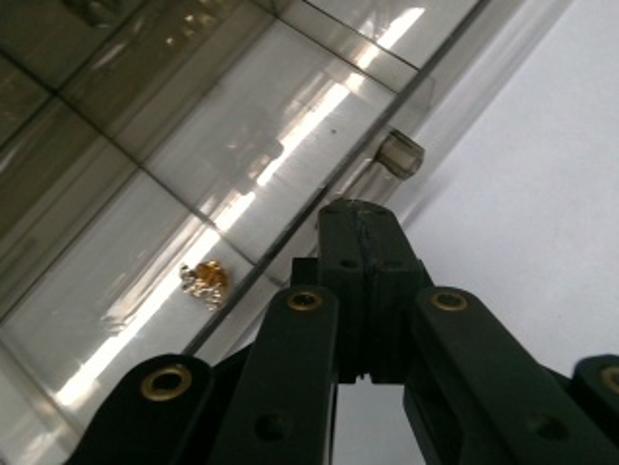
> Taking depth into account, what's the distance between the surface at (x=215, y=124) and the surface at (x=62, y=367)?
9.2 cm
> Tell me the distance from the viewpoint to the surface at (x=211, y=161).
14.4 cm
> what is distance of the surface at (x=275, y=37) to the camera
15.3 cm
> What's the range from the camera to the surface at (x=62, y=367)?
13.3 cm
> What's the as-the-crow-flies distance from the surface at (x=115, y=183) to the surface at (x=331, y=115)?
7.8 cm
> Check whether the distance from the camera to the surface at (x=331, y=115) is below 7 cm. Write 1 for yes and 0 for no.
0
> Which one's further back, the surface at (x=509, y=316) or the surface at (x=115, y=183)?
the surface at (x=115, y=183)
